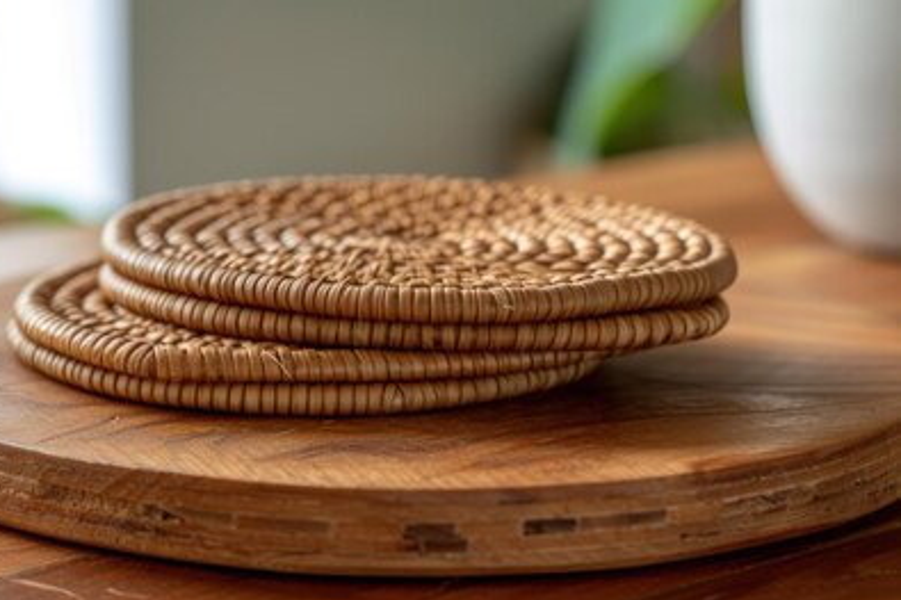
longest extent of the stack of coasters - 0.123 metres
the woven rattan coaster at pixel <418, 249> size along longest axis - 0.112 metres
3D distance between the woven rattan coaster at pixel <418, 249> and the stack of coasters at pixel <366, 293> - 0.048 metres
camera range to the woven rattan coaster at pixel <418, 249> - 0.588 metres
